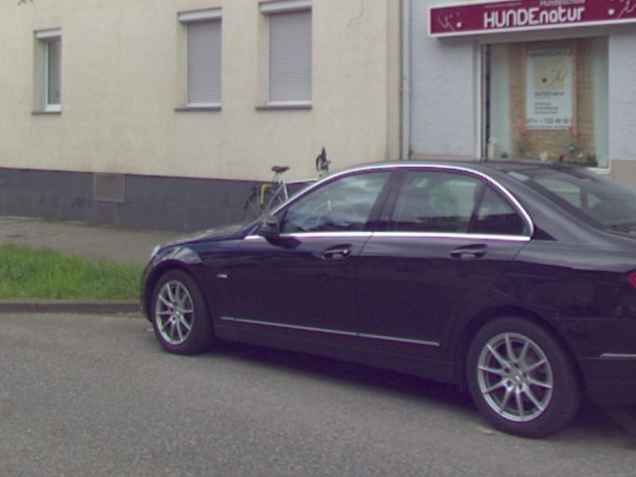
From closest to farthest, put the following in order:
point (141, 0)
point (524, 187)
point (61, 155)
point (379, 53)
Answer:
1. point (524, 187)
2. point (379, 53)
3. point (141, 0)
4. point (61, 155)

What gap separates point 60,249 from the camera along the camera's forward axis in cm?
1058

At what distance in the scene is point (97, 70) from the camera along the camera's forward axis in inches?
559

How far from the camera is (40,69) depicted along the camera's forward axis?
15.5 metres

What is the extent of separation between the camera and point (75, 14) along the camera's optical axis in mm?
14447

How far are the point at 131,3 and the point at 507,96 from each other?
20.2 ft

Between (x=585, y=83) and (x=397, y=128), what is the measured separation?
2.23 meters

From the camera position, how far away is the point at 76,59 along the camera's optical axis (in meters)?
14.6

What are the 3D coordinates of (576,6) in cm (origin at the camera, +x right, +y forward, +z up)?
(260, 915, 226)

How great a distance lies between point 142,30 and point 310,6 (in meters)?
3.13

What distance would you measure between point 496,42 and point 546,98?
0.88 metres

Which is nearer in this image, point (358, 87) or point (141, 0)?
point (358, 87)

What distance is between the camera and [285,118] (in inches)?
460

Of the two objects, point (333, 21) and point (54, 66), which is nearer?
point (333, 21)

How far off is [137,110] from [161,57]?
36.9 inches

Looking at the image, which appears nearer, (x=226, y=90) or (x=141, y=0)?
(x=226, y=90)

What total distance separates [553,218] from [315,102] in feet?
21.9

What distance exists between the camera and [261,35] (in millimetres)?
11934

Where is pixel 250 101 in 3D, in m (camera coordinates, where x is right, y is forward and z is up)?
(-0.88, 12.04, 1.75)

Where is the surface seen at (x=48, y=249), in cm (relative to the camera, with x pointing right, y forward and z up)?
(-300, 1044, -11)

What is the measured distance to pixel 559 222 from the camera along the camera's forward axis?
16.2 ft

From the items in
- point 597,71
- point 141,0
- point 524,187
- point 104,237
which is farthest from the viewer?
point 141,0

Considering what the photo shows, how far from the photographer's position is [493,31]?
10085mm
